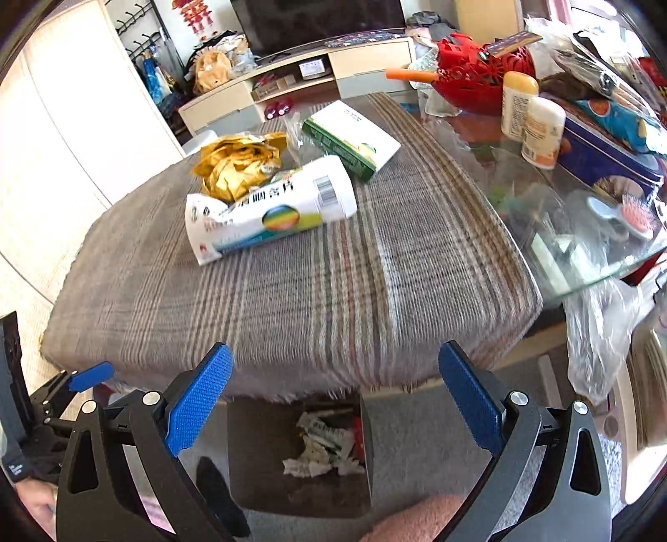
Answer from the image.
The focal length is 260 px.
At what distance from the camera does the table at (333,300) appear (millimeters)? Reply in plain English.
Roughly 188 millimetres from the viewpoint.

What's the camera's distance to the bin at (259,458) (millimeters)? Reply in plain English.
It's about 438 millimetres away.

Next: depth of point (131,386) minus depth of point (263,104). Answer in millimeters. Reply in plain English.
Approximately -1019 millimetres.

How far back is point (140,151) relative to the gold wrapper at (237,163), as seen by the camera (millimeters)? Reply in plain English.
Close to 548 millimetres.

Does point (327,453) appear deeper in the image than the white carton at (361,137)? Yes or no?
Yes.

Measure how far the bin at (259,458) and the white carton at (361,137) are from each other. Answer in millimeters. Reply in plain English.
They're about 612 millimetres apart.

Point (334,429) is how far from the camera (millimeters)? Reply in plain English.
Roughly 440 millimetres.

